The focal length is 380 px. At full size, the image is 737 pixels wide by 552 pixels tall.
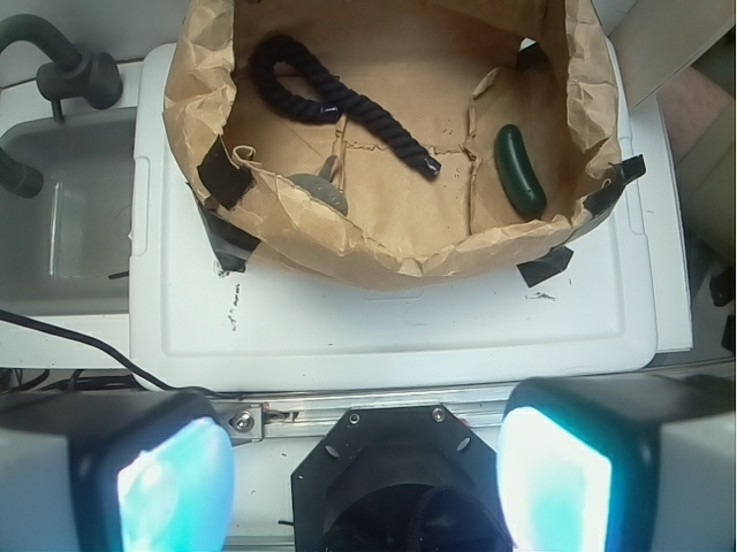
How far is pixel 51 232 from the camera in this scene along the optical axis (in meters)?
0.376

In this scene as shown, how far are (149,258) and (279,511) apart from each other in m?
0.219

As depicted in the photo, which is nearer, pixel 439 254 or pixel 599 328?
pixel 439 254

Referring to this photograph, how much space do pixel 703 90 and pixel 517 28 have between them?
27.8cm

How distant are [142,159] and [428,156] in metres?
0.230

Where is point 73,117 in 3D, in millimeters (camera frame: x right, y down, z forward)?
(-252, -149, 324)

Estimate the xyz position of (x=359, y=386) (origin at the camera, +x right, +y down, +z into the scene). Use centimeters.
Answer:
(0.7, 7.8, 28.1)

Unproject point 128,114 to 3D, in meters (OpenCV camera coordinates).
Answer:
(-0.197, -0.149, 0.323)

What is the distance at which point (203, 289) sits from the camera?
0.292 m

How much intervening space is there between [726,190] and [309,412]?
48.4 centimetres

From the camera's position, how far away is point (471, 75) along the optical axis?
302 millimetres

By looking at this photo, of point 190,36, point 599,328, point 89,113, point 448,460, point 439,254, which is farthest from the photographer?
point 89,113

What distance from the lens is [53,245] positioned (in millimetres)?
375

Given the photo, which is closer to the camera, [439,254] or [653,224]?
[439,254]

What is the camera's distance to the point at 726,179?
1.183 feet

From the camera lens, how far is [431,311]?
0.285 m

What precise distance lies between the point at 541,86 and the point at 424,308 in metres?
0.197

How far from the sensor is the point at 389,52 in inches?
11.84

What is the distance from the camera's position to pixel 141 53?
1.056 feet

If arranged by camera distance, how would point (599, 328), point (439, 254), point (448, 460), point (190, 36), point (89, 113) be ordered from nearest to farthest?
point (439, 254) → point (190, 36) → point (448, 460) → point (599, 328) → point (89, 113)

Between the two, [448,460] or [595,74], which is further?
[448,460]

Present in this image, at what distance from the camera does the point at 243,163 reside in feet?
0.548

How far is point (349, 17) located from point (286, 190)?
0.192 meters
